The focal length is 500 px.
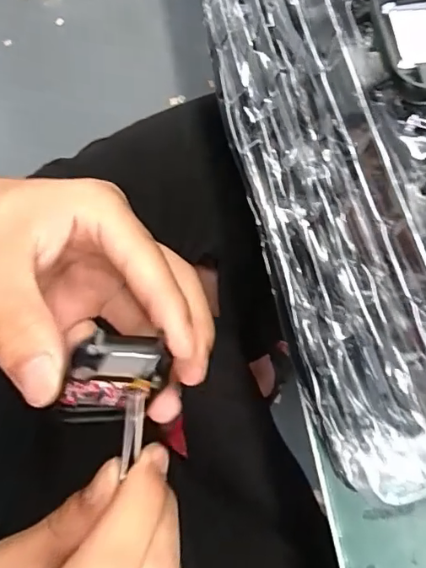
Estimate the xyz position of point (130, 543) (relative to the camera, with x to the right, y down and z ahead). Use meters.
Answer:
(-0.025, 0.082, 0.195)

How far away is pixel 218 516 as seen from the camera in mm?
559

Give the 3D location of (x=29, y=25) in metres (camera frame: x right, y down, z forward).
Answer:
(-0.408, -0.580, 1.087)

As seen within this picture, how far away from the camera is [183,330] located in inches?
7.70

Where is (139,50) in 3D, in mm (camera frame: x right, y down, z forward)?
(-167, -529, 1077)

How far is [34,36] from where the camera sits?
1.10 meters

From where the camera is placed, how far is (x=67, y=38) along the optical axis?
3.589 ft

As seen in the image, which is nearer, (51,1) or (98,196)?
(98,196)

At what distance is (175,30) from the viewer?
103.9cm

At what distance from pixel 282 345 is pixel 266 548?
40.3cm

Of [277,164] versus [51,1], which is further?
[51,1]

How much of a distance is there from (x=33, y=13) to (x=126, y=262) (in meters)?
1.12

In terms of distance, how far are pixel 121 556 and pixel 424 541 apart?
0.12m

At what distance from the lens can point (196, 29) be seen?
3.365ft

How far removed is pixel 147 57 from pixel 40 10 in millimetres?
260

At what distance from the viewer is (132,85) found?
1.11m

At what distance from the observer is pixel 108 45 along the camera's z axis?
1088 millimetres

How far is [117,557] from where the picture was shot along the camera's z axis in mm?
192

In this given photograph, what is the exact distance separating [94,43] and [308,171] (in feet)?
3.56

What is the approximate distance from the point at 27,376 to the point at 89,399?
1.07 inches
